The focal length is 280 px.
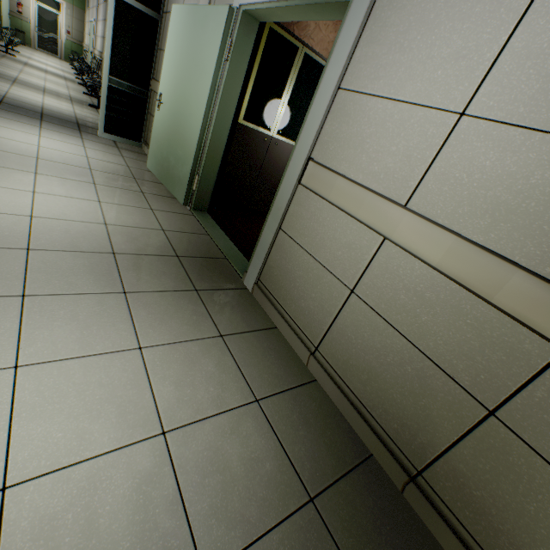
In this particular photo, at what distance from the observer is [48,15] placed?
1392 cm

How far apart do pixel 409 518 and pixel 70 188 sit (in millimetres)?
3699

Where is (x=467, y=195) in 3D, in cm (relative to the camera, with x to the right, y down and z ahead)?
(83, -34, 119)

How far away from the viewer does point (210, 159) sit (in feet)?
10.6

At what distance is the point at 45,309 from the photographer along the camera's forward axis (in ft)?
4.92

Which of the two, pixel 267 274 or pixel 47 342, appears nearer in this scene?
pixel 47 342

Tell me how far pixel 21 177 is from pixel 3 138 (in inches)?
46.4

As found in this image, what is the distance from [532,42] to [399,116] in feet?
1.67

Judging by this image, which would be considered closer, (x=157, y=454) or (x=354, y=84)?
(x=157, y=454)

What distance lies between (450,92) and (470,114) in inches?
6.1

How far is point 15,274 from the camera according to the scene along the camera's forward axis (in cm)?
162

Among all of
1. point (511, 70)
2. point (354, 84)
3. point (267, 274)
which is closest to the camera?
point (511, 70)

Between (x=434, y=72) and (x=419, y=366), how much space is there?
1.40 meters

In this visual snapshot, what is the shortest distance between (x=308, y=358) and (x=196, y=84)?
10.4 feet

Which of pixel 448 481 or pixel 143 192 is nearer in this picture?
pixel 448 481

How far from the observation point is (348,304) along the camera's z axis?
1.66 meters

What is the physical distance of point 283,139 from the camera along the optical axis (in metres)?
3.84

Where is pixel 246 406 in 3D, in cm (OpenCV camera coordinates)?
(-15, 70, 147)

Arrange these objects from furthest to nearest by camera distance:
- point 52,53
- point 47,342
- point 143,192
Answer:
point 52,53, point 143,192, point 47,342

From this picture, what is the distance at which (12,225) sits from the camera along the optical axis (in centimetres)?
198

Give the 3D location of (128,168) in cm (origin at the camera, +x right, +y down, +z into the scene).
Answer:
(-214, -156, 401)

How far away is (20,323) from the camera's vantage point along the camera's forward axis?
138 centimetres

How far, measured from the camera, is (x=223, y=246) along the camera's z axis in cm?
293
